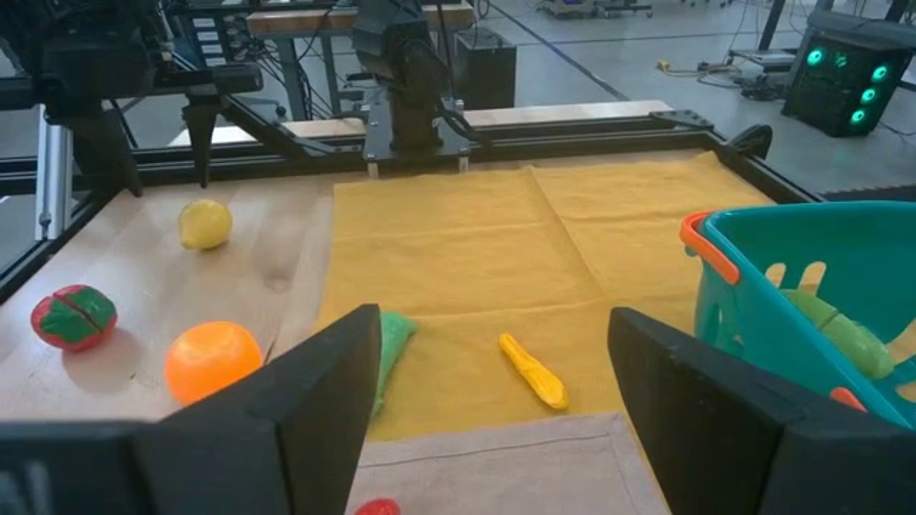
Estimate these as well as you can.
forward reach from the fingertips to the lemon at (205,219) = 295 millimeters.
approach-axis distance from the jaw tips to the yellow cloth at (494,252) = 288 millimeters.
the lemon at (205,219) side-to-side offset from the fingertips = 231 millimeters left.
